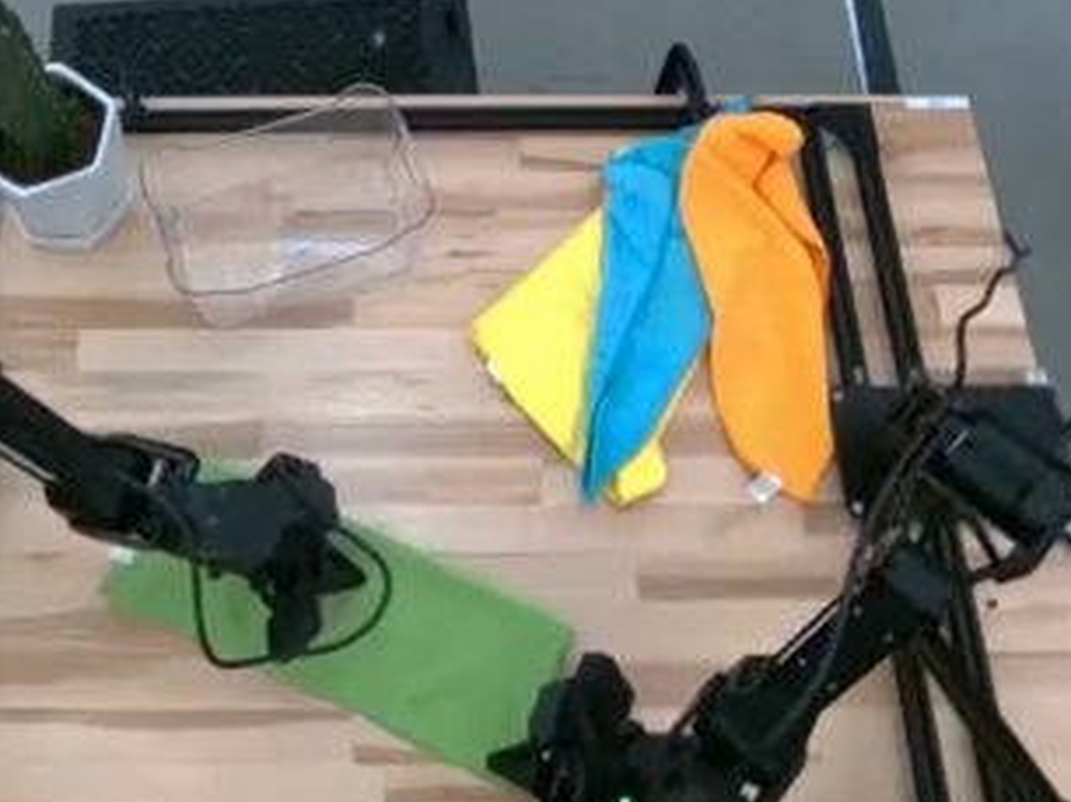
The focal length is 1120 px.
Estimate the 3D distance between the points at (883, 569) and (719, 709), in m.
0.172
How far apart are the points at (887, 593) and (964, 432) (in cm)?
10.8
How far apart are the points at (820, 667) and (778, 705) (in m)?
0.050
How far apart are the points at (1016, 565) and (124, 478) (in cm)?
60.2
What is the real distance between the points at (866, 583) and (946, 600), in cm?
4.4
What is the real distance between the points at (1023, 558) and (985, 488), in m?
0.047
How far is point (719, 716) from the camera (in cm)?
76.1
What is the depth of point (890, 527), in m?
0.685
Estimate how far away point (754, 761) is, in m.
0.756
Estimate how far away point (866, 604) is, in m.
0.671
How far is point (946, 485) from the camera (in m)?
0.667
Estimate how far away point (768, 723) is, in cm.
74.3
